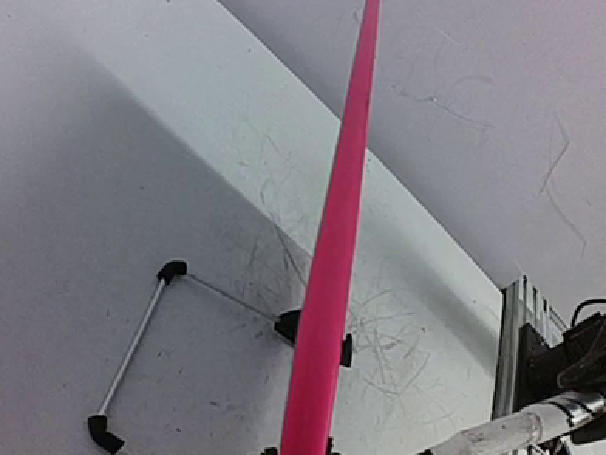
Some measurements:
The image puts the spot at (515, 305) at a depth of 730 mm.
Of the two, the spot at (161, 189) and the spot at (254, 398), the farther is the spot at (161, 189).
The distance from the camera to the spot at (514, 220) exceeds that to the spot at (266, 321) by 310 mm.
distance from the spot at (266, 321) to the spot at (476, 276) is roughly 418 mm
The camera is separated from the spot at (476, 276) by 734 mm.
Between the spot at (194, 324) and the spot at (515, 305), the distance is 530 mm.
